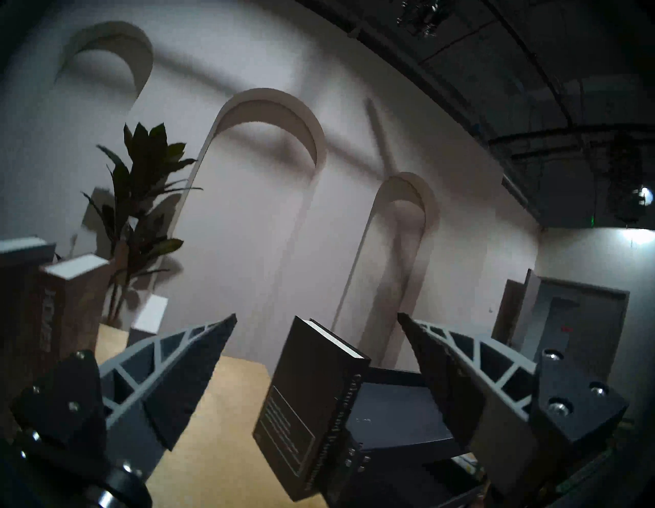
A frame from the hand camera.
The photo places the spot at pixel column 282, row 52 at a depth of 1.60 m.
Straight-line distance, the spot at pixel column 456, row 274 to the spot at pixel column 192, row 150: 2.54 m.
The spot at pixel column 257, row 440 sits 0.45 m from the camera.
